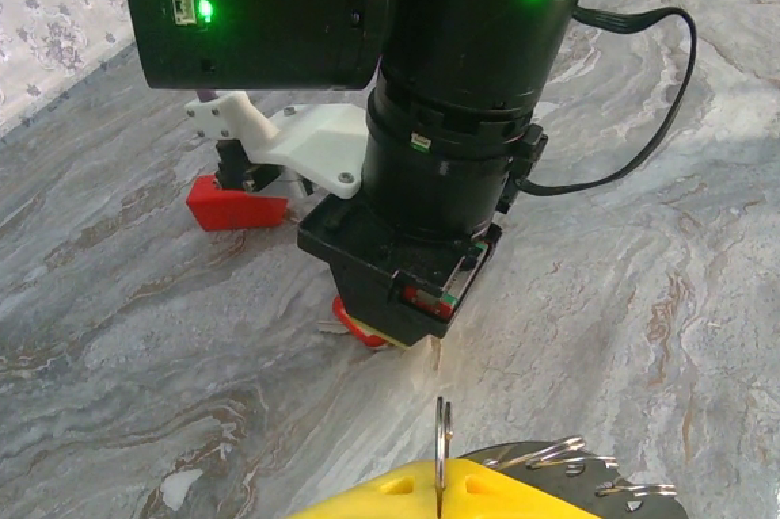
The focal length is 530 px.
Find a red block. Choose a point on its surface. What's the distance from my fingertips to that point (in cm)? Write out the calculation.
Where the fingertips would meet: at (436, 492), depth ≈ 9.3 cm
Red block: at (219, 209), depth ≈ 37.2 cm
Forward = object depth - fingertip depth = 37.2 - 9.3 = 27.9 cm
Right of the fingertips ≈ -14.8 cm
Down from the fingertips ≈ -9.3 cm
Straight-line distance = √(forward² + right² + down²) = √(27.9² + (-14.8)² + (-9.3)²) = 32.9 cm
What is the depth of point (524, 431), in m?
0.26
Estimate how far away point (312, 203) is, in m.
0.39
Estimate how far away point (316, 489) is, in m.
0.26
